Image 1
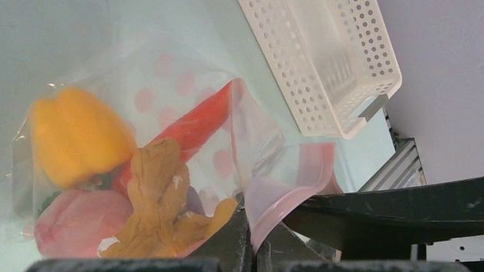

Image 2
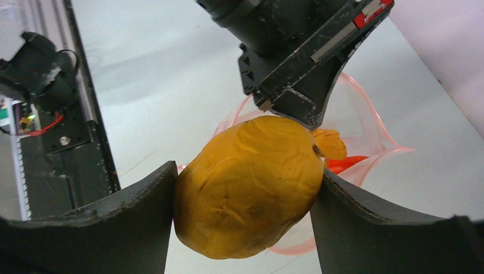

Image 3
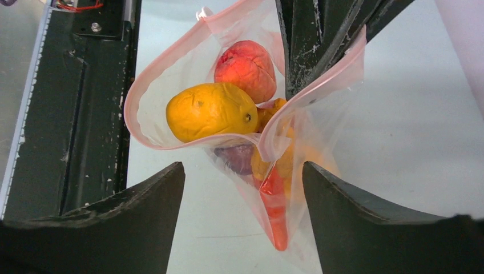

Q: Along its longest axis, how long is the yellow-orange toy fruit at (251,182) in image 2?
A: It's about 0.078 m long.
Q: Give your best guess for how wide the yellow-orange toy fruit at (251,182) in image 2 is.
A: The yellow-orange toy fruit at (251,182) in image 2: about 0.055 m.
